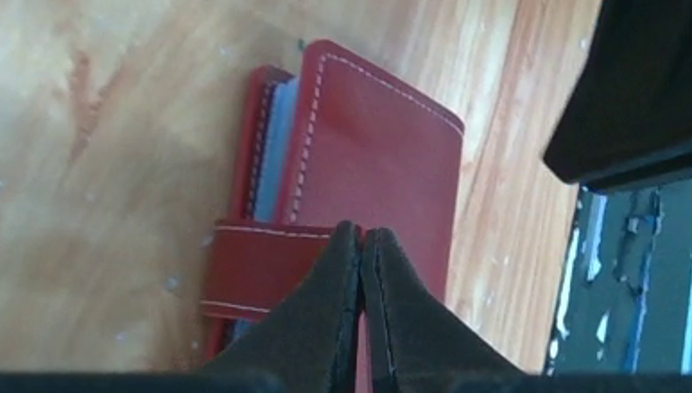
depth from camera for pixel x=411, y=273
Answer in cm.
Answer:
~11.6 centimeters
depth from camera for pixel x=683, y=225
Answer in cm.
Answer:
~39.3 centimeters
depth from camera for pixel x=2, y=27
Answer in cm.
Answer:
~15.3 centimeters
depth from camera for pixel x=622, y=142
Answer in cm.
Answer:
~17.4 centimeters
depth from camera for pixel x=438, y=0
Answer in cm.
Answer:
~25.6 centimeters
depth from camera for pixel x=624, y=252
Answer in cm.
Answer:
~35.1 centimeters
